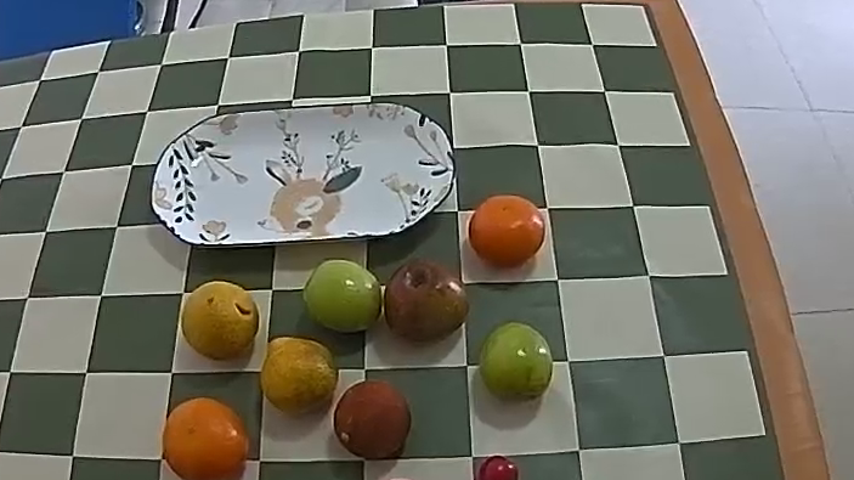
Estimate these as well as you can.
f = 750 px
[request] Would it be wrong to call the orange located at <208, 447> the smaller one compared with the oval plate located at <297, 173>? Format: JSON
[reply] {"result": "no"}
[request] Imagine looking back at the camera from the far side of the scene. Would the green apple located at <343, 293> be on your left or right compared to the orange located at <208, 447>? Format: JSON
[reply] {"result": "left"}
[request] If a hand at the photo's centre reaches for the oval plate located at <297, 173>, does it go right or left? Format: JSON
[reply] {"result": "left"}
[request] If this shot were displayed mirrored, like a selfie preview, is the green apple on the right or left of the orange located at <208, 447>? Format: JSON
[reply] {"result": "left"}
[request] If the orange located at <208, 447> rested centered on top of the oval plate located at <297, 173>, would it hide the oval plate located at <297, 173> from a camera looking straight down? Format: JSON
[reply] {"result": "no"}
